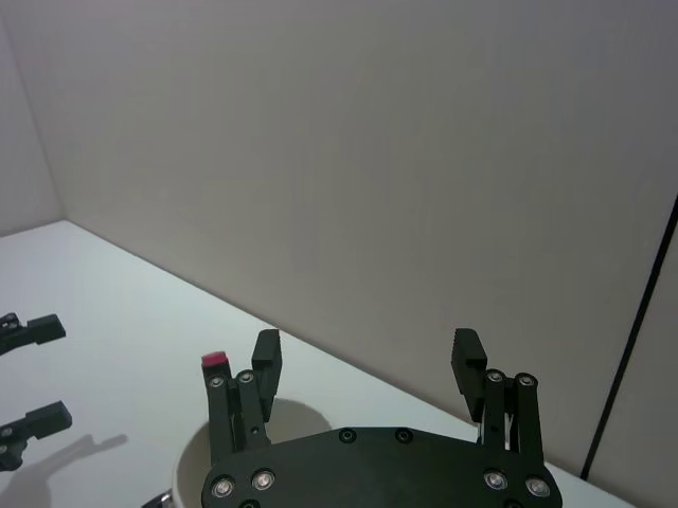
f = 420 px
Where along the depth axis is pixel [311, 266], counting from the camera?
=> 44.4 cm.
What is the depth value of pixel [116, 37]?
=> 52.0 cm.
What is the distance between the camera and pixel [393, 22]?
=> 29.6 cm.
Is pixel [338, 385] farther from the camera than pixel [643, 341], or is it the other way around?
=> Pixel [338, 385].
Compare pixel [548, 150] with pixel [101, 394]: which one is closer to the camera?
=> Pixel [548, 150].
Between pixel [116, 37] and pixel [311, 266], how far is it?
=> 39.0 cm.
